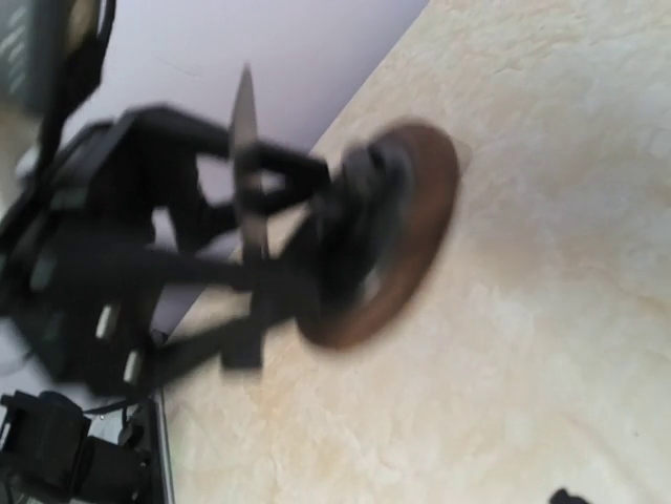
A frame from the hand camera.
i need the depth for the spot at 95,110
The spot at 95,110 lies at roughly 52.4 cm from the camera.
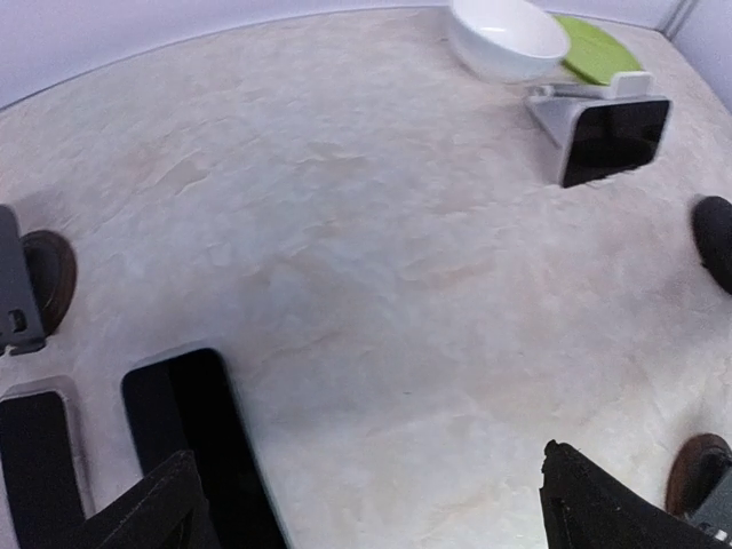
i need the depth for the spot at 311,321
The spot at 311,321 lies at roughly 24.5 cm from the camera.
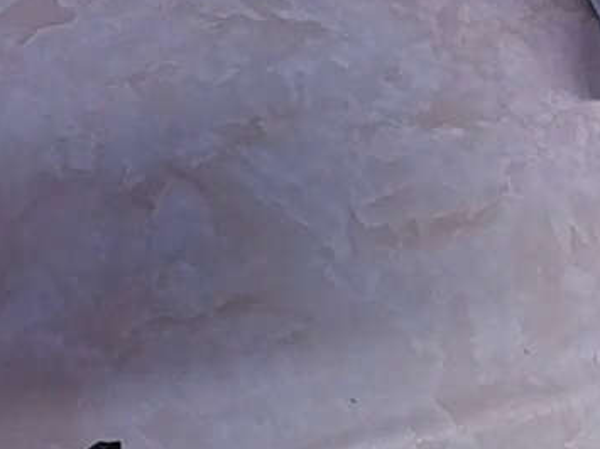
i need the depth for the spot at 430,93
The spot at 430,93 lies at roughly 27.6 cm from the camera.
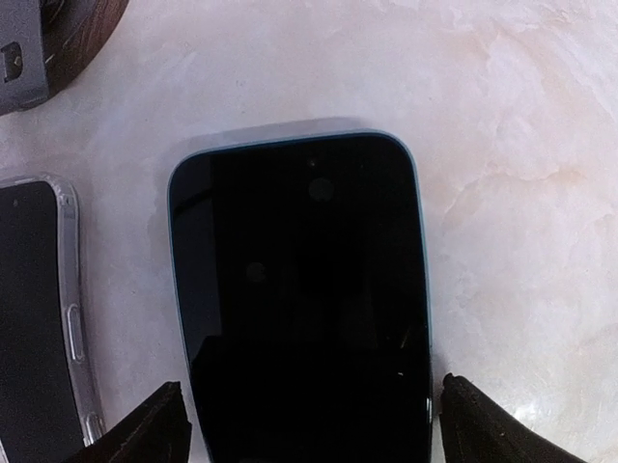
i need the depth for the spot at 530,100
The spot at 530,100 lies at roughly 9.9 cm from the camera.
